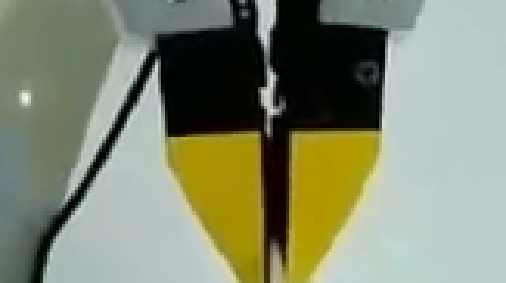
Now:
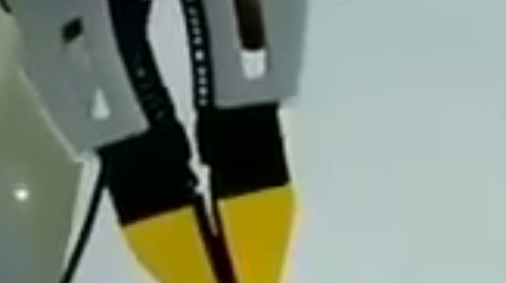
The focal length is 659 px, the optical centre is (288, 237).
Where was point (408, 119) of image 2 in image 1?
[442, 92]
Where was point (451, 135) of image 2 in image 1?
[483, 116]
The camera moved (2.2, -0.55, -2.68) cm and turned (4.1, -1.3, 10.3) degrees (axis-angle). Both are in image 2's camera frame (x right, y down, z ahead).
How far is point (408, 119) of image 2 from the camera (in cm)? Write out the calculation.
Same point in image 1: (442, 92)
Lens distortion: too large to triangulate
Depth by eye: about 73.7 cm
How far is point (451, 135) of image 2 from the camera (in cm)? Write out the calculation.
Same point in image 1: (483, 116)
Lens distortion: too large to triangulate
Depth by eye: about 73.8 cm
